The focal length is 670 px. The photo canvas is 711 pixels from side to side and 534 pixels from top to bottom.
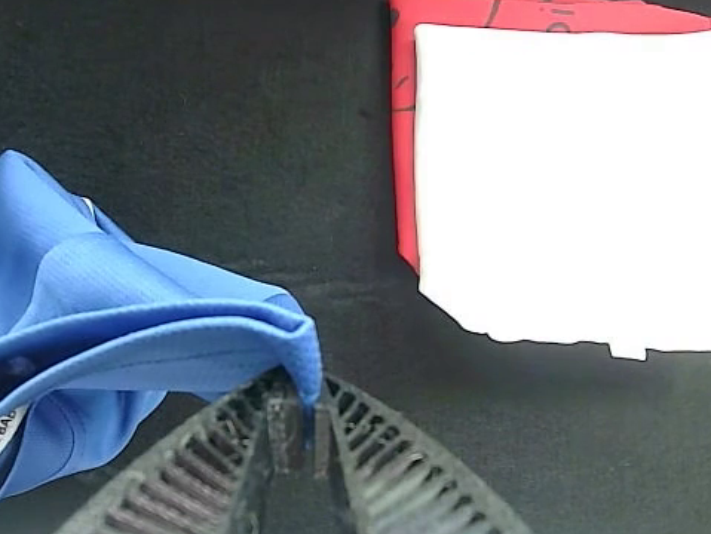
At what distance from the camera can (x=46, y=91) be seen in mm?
301

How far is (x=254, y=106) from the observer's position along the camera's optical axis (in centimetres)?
31.8

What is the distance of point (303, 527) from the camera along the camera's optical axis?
30.5cm

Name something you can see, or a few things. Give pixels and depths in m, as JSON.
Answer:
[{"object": "red shirt", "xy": [405, 98], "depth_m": 0.317}, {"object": "white shirt", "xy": [592, 186], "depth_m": 0.303}]

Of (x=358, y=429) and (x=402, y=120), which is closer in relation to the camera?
(x=358, y=429)

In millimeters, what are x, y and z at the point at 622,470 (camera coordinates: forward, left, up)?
(337, -131, -100)

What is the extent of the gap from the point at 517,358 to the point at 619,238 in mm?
75

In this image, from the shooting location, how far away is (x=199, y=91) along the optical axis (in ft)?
1.03

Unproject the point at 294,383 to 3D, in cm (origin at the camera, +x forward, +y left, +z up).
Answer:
(12.7, 1.2, -2.2)

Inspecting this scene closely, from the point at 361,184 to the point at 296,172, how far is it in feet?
0.10

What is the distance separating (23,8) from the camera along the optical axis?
302mm

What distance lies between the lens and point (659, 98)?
0.31 meters

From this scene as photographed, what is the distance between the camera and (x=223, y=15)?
0.32 m

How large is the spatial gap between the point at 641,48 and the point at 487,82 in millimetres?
72

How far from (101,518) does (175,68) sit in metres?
0.26

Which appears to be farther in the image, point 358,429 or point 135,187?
point 135,187

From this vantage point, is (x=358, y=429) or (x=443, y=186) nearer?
(x=358, y=429)

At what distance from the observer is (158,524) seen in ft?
0.29
